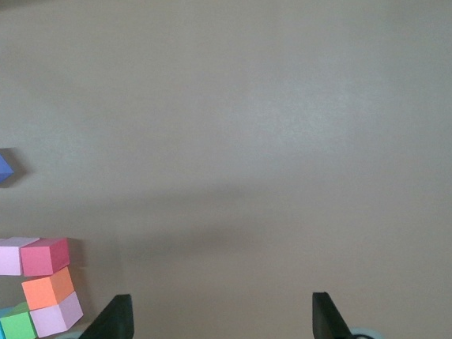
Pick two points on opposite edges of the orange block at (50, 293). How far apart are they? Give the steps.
Real span ~ 6.1 cm
Edge pixels: (44, 277), (54, 305)
Span in pixels = sqrt((54 - 44)**2 + (305 - 277)**2) = 30 px
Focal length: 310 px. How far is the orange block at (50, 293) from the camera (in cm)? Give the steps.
Depth = focal length * real span / span in pixels = 310 * 6.1 / 30 = 63.0 cm
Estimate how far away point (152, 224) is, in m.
0.647
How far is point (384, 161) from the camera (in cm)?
61.4
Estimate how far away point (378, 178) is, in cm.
61.9
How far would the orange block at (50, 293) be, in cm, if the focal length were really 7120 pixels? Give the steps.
Depth = focal length * real span / span in pixels = 7120 * 6.1 / 30 = 1447.7 cm
